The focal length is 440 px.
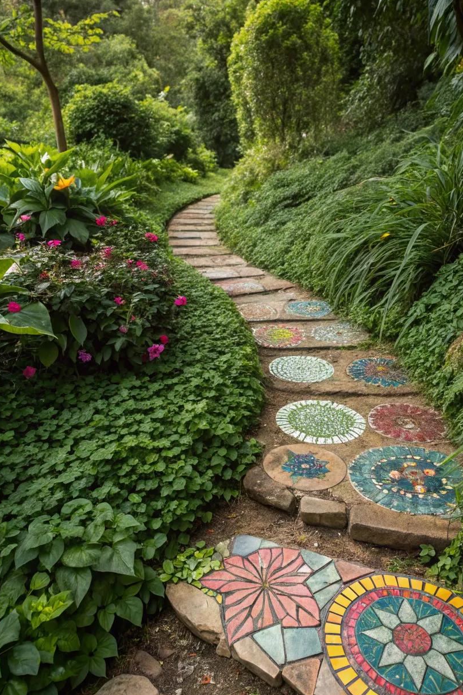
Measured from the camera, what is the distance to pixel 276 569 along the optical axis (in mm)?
1576

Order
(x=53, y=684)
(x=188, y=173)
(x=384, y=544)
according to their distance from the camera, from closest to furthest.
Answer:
(x=53, y=684) < (x=384, y=544) < (x=188, y=173)

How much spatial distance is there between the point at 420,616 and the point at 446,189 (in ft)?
8.30

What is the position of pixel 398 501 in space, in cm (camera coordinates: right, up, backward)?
(64, -58, -170)

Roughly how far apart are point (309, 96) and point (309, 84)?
16 centimetres

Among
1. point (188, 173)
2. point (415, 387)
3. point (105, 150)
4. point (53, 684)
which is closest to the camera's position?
point (53, 684)

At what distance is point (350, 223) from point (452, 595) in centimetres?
283

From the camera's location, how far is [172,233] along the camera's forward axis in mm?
6070

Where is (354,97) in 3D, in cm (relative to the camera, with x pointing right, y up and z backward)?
(172, 352, -584)

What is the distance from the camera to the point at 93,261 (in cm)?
266

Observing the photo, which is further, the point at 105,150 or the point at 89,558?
the point at 105,150

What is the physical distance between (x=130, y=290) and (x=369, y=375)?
1495 millimetres

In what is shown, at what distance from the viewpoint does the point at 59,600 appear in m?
1.31

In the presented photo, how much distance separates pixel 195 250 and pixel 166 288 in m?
2.88

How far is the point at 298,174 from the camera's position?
5672mm

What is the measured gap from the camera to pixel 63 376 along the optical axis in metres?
2.36

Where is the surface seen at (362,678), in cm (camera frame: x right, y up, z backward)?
(35, -87, -123)

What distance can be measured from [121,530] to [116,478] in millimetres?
259

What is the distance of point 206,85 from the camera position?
1256 centimetres

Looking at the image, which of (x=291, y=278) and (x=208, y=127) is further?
(x=208, y=127)

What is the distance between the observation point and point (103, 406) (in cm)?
213

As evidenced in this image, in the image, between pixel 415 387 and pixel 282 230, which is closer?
pixel 415 387

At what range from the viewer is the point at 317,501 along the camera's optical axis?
69.0 inches
